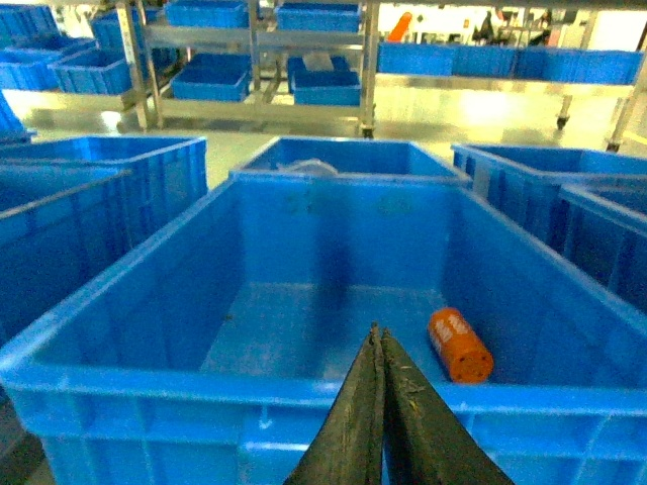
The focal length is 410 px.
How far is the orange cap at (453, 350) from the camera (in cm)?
41.0
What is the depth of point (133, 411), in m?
0.17
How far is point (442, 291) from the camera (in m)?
0.58
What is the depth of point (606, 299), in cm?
25.2
